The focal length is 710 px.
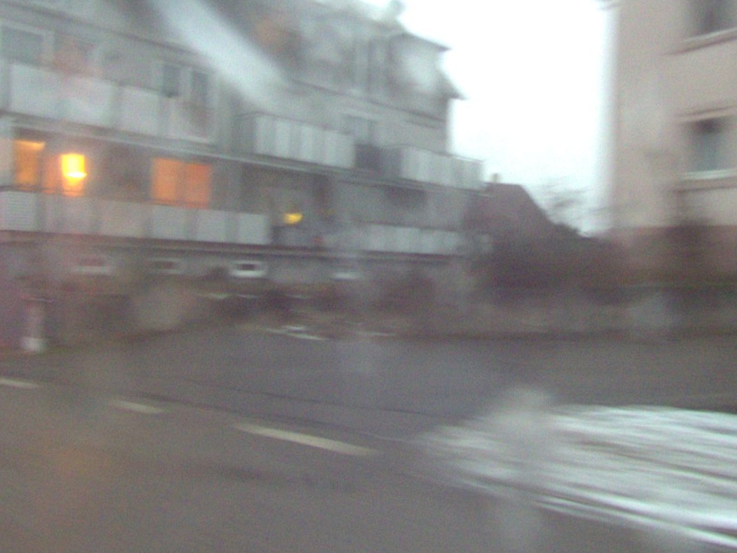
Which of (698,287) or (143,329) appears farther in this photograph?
(143,329)

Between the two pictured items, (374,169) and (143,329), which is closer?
(143,329)

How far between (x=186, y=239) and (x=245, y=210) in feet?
13.2

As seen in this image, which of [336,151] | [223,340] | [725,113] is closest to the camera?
[725,113]

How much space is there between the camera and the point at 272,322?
55.4 feet

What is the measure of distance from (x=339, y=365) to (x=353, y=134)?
17669mm

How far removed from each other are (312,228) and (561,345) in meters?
15.8

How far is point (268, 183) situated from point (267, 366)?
14.1m

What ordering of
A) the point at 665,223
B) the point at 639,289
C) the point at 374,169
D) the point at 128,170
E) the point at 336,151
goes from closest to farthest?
1. the point at 639,289
2. the point at 665,223
3. the point at 128,170
4. the point at 336,151
5. the point at 374,169

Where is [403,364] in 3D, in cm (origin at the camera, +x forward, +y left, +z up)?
(1052, -52, -126)

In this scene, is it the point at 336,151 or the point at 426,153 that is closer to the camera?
the point at 336,151

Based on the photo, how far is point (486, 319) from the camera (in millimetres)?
11833

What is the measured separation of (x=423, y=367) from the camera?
396 inches

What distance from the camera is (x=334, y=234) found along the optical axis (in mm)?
23407

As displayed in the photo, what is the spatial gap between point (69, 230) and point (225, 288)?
13.7 ft

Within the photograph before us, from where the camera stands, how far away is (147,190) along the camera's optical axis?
61.6 feet

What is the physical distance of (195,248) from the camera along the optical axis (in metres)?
20.0

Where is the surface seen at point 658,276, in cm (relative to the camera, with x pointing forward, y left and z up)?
(1086, -452, 0)

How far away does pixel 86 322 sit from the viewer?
1515cm

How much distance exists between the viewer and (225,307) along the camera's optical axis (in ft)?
55.1

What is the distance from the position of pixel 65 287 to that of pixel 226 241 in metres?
5.53

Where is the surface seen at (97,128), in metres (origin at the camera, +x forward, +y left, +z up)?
(18.94, 7.09, 3.77)

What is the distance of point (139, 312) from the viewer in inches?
615
